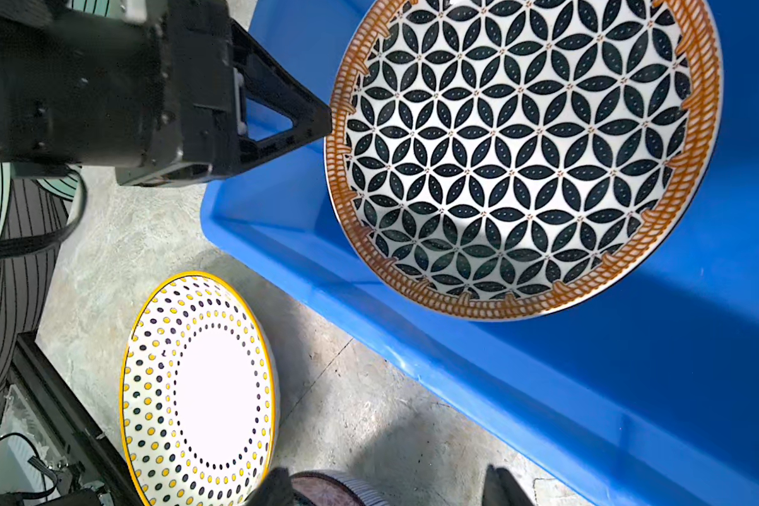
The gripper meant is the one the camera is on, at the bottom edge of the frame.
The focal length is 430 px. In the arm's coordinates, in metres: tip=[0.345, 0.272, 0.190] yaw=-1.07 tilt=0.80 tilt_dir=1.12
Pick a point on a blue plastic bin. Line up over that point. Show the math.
Blue plastic bin: pixel (752, 407)
Where the gripper would land: (490, 416)
Error right in the image: about 0.095 m
Error up in the image: about -0.004 m
Image right, in the arm's axes = (cos(yaw), sin(yaw)) = (cos(-1.07), sin(-1.07)) = (0.480, -0.877)
Image up, in the arm's axes = (-sin(yaw), cos(yaw)) = (0.877, 0.480)
Move = error right * image right + error up * image up = 0.095 * (0.480, -0.877) + (-0.004) * (0.877, 0.480) = (0.042, -0.085) m
New position = tip + move = (0.345, 0.272) + (0.042, -0.085) = (0.387, 0.187) m
Length of the move = sqrt(0.042^2 + (-0.085)^2) = 0.095 m
Lined up already (within 0.02 m)? 0.095 >= 0.02, so no
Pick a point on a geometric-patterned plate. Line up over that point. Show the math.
Geometric-patterned plate: pixel (525, 103)
Where the gripper would land: (490, 416)
Error right in the image: about 0.007 m
Error up in the image: about 0.149 m
Image right, in the arm's axes = (cos(yaw), sin(yaw)) = (cos(-1.07), sin(-1.07)) = (0.480, -0.877)
Image up, in the arm's axes = (-sin(yaw), cos(yaw)) = (0.877, 0.480)
Move = error right * image right + error up * image up = 0.007 * (0.480, -0.877) + 0.149 * (0.877, 0.480) = (0.134, 0.065) m
New position = tip + move = (0.345, 0.272) + (0.134, 0.065) = (0.479, 0.337) m
Length of the move = sqrt(0.134^2 + 0.065^2) = 0.149 m
Lined up already (within 0.02 m)? 0.149 >= 0.02, so no
